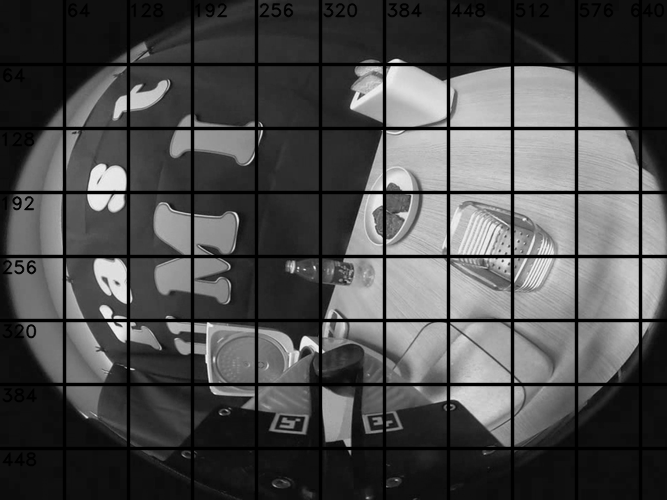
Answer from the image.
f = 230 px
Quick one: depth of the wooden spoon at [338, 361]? Approximately 11.0 centimetres.
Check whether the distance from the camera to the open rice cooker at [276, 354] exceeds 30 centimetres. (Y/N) Y.
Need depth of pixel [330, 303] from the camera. Approximately 85.3 centimetres.
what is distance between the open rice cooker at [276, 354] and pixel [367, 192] Approximately 60.1 centimetres.
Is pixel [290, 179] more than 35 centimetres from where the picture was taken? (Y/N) Y.
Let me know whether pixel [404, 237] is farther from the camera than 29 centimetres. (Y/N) Y.
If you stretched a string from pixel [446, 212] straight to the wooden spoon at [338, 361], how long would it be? Approximately 33.7 centimetres.
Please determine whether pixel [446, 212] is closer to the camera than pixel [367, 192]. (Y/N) Y.
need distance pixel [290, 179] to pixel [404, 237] Approximately 39.6 centimetres.
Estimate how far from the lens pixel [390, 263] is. Approximately 50.2 centimetres.
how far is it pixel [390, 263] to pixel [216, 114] Approximately 70.2 centimetres.
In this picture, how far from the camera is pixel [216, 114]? Approximately 48.8 centimetres.
